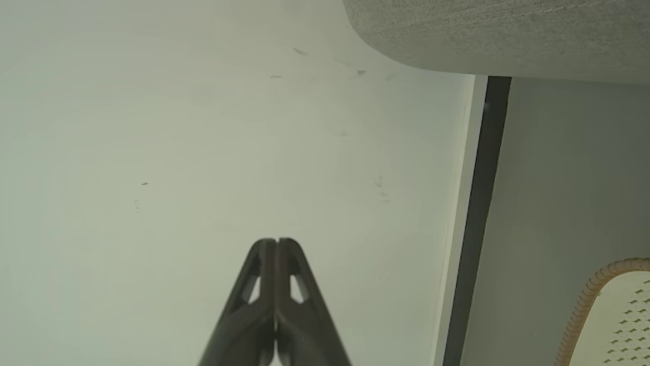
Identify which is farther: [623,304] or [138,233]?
[138,233]

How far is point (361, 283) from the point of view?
0.735 metres

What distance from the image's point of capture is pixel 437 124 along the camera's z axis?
2.192 feet

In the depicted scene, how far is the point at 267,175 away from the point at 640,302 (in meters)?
0.484

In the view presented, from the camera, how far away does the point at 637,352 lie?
408mm

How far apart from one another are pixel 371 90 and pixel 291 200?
208mm

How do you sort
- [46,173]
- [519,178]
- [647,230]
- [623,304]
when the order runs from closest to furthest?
1. [623,304]
2. [647,230]
3. [46,173]
4. [519,178]

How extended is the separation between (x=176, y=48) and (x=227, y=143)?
0.144 meters

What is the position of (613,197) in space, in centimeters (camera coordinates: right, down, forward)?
(34.9, 1.9, 50.4)

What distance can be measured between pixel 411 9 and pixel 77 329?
71.2 centimetres

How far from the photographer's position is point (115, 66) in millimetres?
546

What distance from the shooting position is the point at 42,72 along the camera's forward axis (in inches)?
20.71

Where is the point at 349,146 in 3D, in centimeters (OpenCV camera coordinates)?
(3.7, -5.6, 65.0)

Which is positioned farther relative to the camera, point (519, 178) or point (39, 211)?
point (519, 178)

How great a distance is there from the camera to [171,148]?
594 mm

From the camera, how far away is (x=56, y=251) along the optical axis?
60.0cm

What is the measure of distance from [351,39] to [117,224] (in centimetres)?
45.2

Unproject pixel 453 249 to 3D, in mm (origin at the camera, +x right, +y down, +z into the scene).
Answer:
(233, 121, 738)

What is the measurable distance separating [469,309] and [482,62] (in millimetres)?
609

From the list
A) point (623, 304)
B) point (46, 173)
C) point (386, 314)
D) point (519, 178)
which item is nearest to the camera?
point (623, 304)

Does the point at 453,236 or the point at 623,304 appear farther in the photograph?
the point at 453,236

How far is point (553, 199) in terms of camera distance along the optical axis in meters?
0.594

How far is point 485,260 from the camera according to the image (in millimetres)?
744
